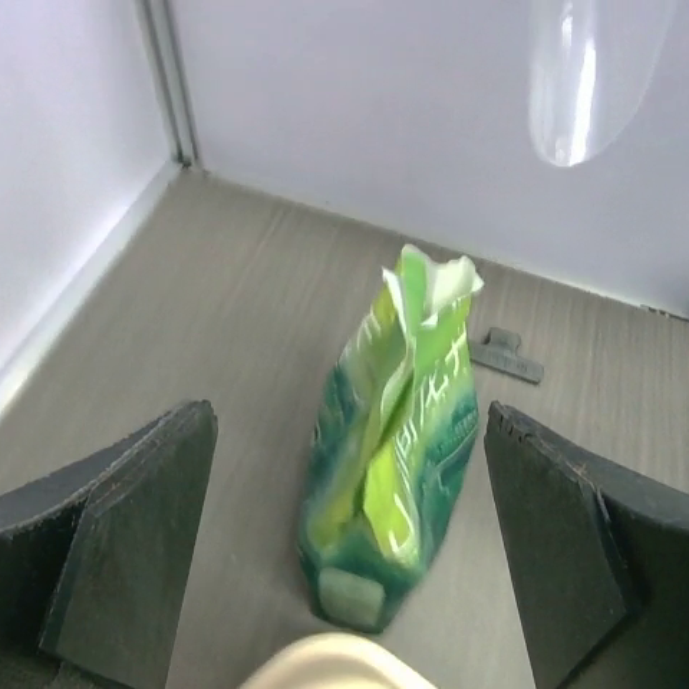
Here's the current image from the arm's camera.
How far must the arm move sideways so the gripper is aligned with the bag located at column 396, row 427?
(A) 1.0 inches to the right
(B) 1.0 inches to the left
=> (A) 1.0 inches to the right
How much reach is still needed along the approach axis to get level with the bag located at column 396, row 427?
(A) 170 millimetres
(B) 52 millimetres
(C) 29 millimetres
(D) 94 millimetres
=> (D) 94 millimetres
